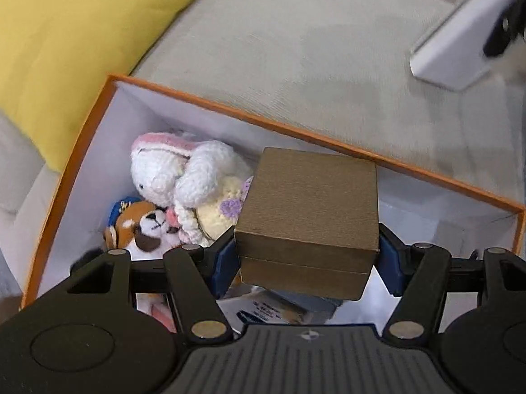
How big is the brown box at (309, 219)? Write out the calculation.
Physical size ≈ 6.5 cm
Edges: (299, 292), (319, 153)
Size in pixels = √((319 − 299)² + (292 − 153)²) = 140 px
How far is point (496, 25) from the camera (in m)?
0.21
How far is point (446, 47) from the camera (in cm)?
25.5
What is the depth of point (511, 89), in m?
0.30
